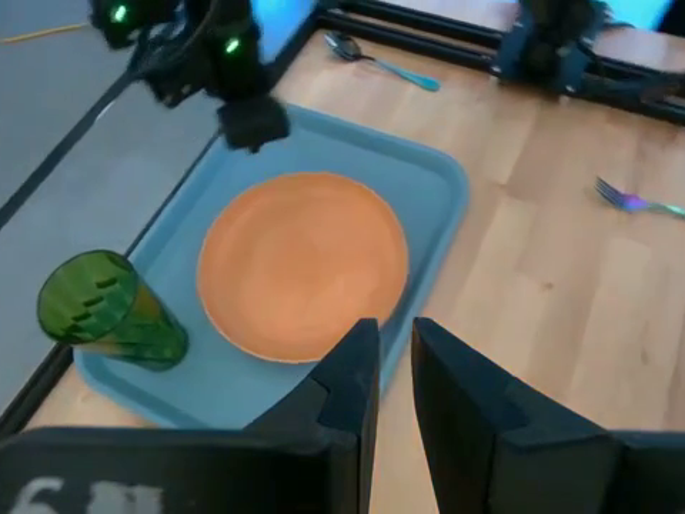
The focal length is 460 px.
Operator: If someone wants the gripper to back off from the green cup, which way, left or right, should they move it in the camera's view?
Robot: right
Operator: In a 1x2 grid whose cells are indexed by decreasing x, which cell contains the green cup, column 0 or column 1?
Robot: column 1
